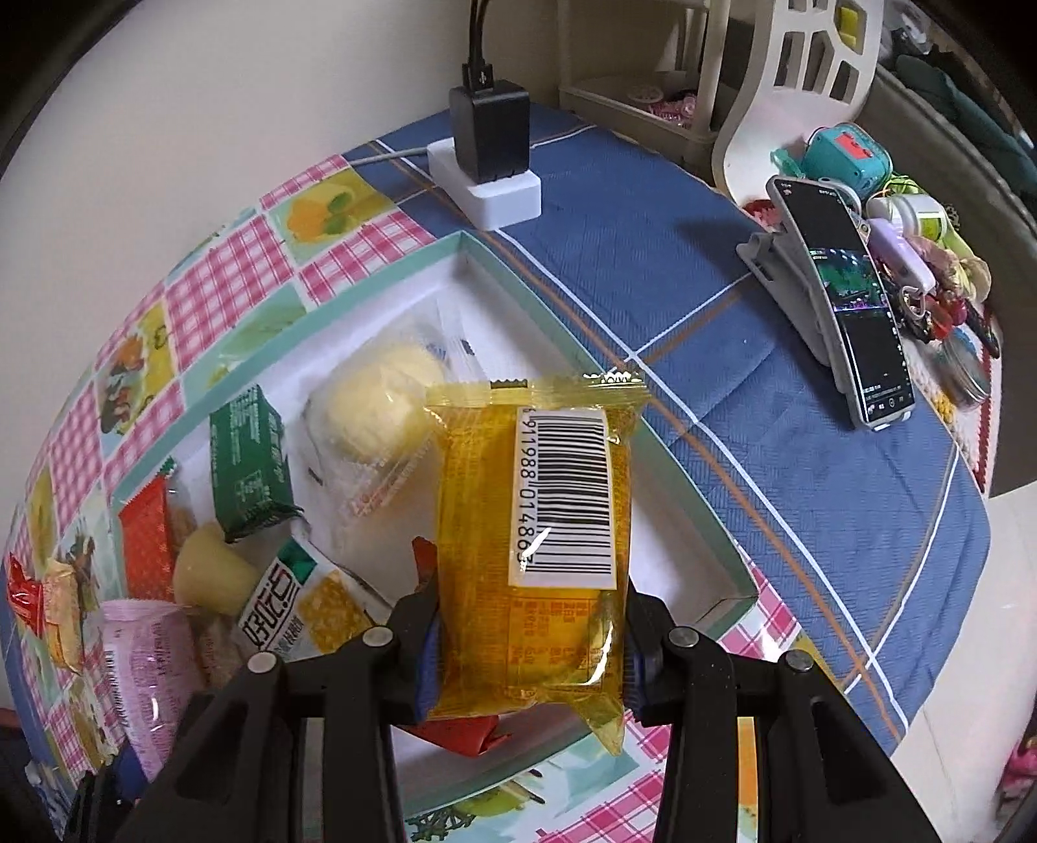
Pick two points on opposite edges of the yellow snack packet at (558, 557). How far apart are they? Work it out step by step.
Actual size ≈ 4.6 cm
Edges: (438, 549), (627, 563)
Apparent size = √((627 − 438)² + (563 − 549)²) = 190 px
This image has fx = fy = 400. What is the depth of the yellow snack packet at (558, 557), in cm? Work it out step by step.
Distance = focal length × actual size ÷ apparent size = 400 × 4.6 ÷ 190 = 9.7 cm
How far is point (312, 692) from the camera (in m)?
0.061
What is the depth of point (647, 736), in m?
0.136
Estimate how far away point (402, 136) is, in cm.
31.1
